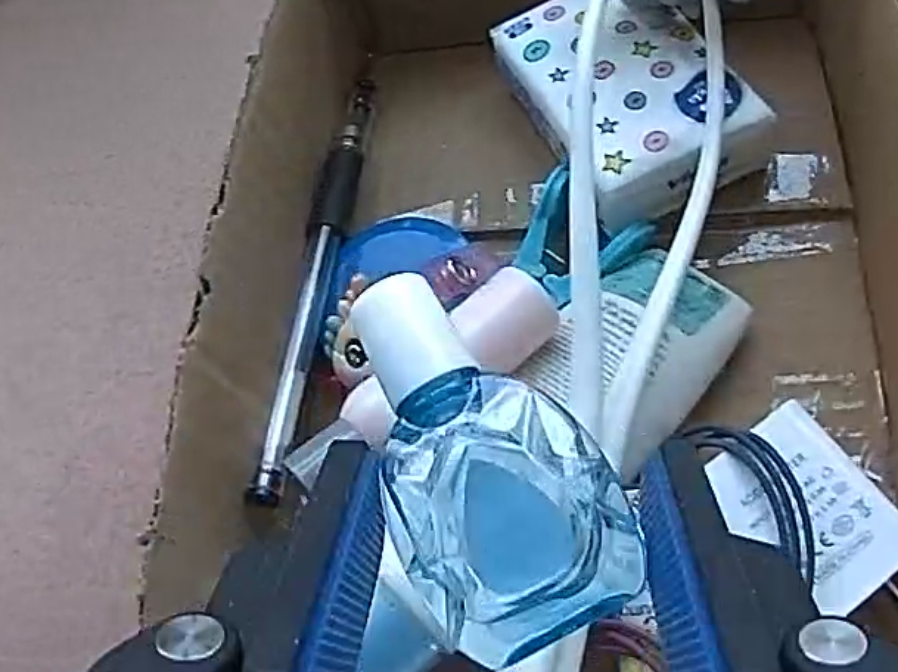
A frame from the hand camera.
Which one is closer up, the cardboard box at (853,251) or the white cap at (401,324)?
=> white cap
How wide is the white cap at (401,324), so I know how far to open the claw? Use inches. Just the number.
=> 0.5
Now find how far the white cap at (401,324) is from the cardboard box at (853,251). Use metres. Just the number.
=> 0.158
